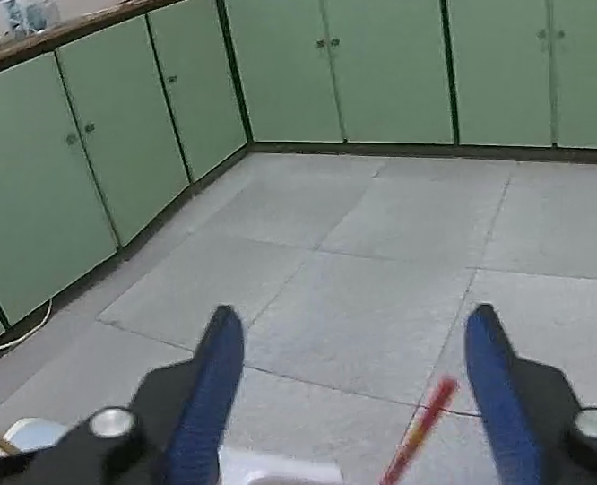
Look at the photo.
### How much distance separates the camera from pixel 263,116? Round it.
231 cm

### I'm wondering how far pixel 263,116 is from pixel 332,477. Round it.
216 cm

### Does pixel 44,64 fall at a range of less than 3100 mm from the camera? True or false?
true

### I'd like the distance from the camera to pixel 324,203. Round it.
188 cm

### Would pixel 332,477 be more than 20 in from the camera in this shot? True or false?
false

